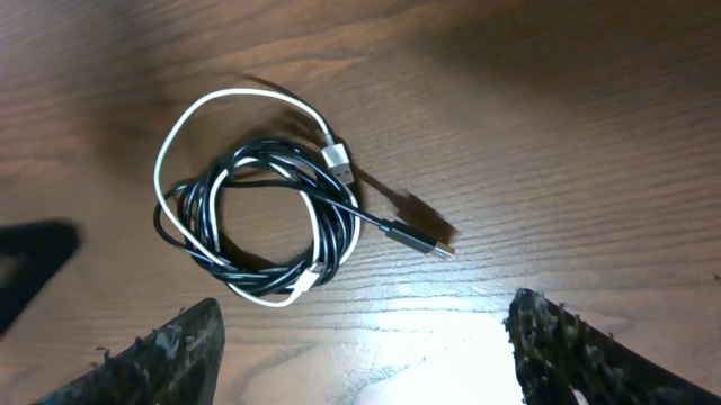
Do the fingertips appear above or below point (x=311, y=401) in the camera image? above
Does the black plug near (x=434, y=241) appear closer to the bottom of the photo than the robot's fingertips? no
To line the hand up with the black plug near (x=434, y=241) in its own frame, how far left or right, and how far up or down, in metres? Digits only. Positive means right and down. [0.044, 0.039]
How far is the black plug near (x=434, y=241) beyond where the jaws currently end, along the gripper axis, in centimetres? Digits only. 11.3
